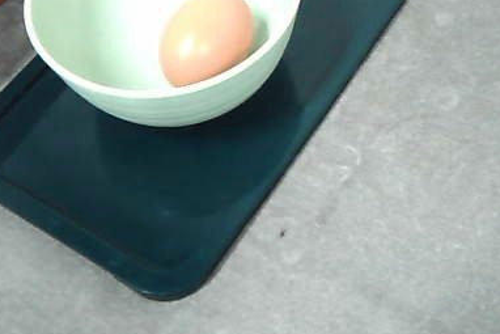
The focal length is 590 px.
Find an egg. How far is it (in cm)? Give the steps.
Location: (208, 36)
Opposite edges: (160, 57), (250, 12)
Apparent span = √((250 - 160)² + (57 - 12)²) = 101 px
Actual span ≈ 5.1 cm
Distance from the camera = focal length · actual span / apparent span = 590 · 5.1 / 101 = 29.8 cm
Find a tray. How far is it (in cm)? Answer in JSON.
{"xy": [153, 202], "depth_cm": 30.4}
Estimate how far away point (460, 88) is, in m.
0.322
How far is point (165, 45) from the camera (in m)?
0.297
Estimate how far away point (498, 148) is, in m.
0.305
